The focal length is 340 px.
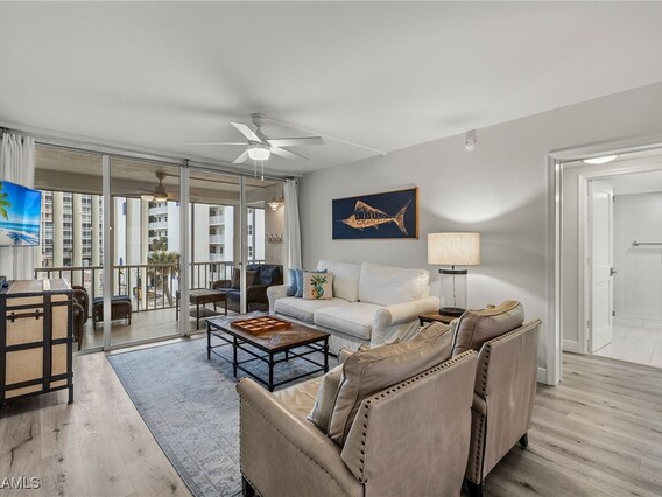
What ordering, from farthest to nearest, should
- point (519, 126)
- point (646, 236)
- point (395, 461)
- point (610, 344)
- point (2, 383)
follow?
point (646, 236) → point (610, 344) → point (519, 126) → point (2, 383) → point (395, 461)

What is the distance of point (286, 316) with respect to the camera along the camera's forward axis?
4.46 m

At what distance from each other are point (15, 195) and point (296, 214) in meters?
3.55

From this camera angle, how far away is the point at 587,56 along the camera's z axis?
2.19m

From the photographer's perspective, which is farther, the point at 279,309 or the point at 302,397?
the point at 279,309

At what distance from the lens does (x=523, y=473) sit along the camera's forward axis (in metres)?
1.90

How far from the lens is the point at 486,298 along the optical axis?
3.54m

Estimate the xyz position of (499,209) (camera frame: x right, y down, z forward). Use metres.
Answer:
(1.70, -0.39, 3.42)

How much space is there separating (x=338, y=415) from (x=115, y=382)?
9.30 feet

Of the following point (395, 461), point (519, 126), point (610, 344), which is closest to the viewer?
point (395, 461)

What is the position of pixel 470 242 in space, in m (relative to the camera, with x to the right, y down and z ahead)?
(1.36, -0.06, 3.31)

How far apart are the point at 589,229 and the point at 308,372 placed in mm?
3569

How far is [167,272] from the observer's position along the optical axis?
470cm

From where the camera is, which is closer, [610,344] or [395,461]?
[395,461]

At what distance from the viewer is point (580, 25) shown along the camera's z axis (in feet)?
6.16

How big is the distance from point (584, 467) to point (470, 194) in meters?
2.52

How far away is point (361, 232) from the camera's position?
16.0 feet

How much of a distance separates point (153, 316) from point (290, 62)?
3998mm

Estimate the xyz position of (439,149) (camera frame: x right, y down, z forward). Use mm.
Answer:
(1262, -1139, 3933)

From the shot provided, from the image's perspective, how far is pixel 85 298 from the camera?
410 centimetres

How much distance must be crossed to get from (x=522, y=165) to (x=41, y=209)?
491cm

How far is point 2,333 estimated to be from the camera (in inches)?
97.1

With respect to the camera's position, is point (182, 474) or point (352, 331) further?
point (352, 331)
